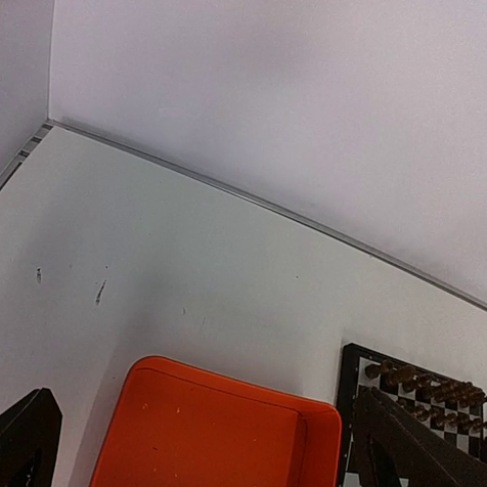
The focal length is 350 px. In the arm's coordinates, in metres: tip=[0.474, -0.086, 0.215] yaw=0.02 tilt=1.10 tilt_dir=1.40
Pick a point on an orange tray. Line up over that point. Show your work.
Orange tray: at (190, 426)
Where the gripper would land: (119, 437)
Offset right in the picture ≈ 0.060 m
Offset up in the picture ≈ 0.014 m
Picture right, in the arm's axes = (cos(yaw), sin(yaw)) = (cos(0.02), sin(0.02)) = (1.000, 0.020)
Picture up, in the arm's axes = (-sin(yaw), cos(yaw)) = (-0.020, 1.000)
Move = offset right · picture right + offset up · picture up = 0.060 · (1.000, 0.020) + 0.014 · (-0.020, 1.000) = (0.060, 0.015) m
Target = tip + move = (0.474, -0.086) + (0.060, 0.015) = (0.534, -0.071) m
Length of the move = √(0.060² + 0.015²) = 0.062 m
Lined up to begin with (within 0.02 m)? 0.062 ≥ 0.02, so no
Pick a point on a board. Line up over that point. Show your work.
Board: at (356, 358)
Where the gripper would land: (119, 437)
Offset right in the picture ≈ 0.245 m
Offset up in the picture ≈ 0.081 m
Picture right, in the arm's axes = (cos(yaw), sin(yaw)) = (cos(0.02), sin(0.02)) = (1.000, 0.020)
Picture up, in the arm's axes = (-sin(yaw), cos(yaw)) = (-0.020, 1.000)
Move = offset right · picture right + offset up · picture up = 0.245 · (1.000, 0.020) + 0.081 · (-0.020, 1.000) = (0.243, 0.086) m
Target = tip + move = (0.474, -0.086) + (0.243, 0.086) = (0.717, 0.000) m
Length of the move = √(0.243² + 0.086²) = 0.258 m
Lined up to begin with (within 0.02 m)? 0.258 ≥ 0.02, so no
